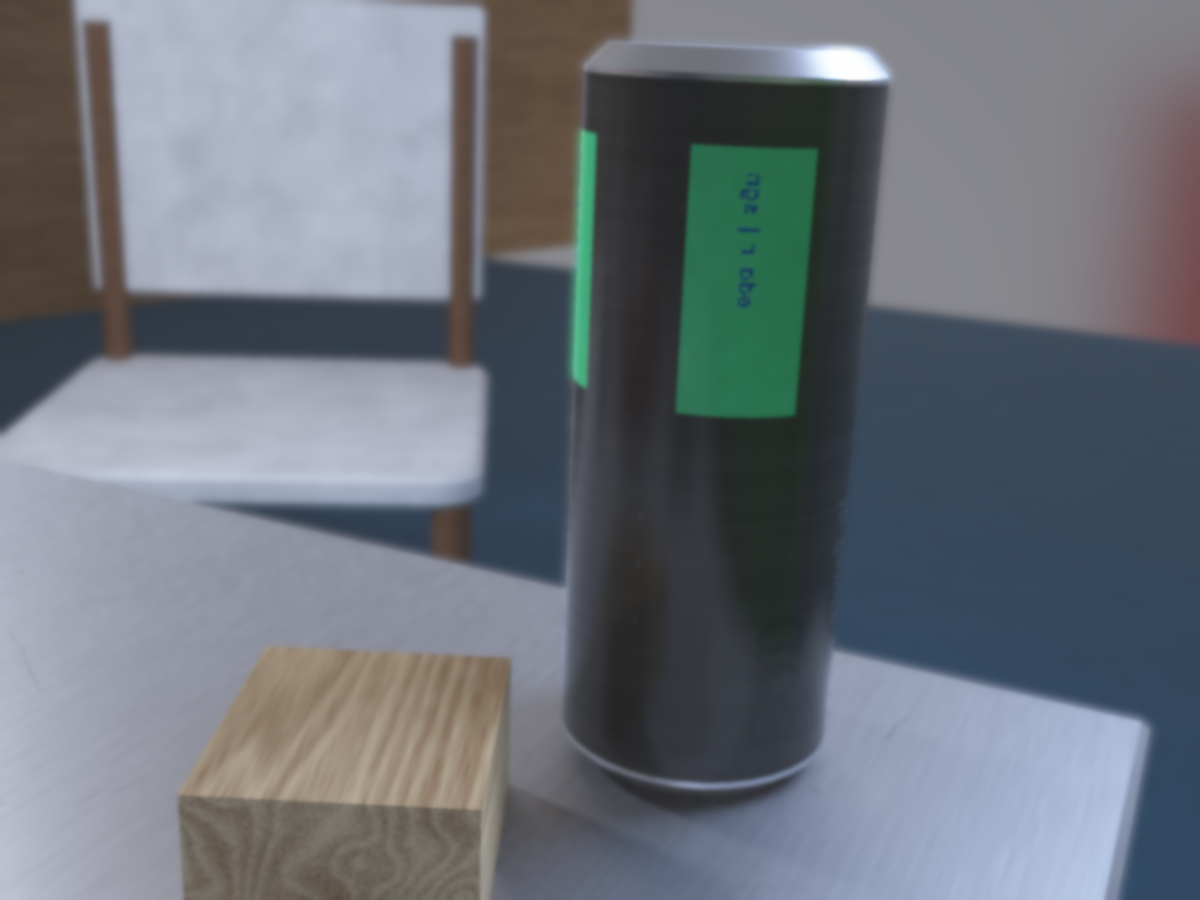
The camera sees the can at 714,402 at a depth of 8.9 inches.
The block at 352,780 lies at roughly 8.1 inches from the camera.
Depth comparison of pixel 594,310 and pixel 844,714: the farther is pixel 844,714.
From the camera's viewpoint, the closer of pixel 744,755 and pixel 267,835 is pixel 267,835.
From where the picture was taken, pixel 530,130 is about 199.7 inches away.
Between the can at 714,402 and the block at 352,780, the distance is 3.3 inches.
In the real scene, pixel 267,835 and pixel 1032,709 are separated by 6.6 inches, point to point.
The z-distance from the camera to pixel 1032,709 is 11.5 inches.
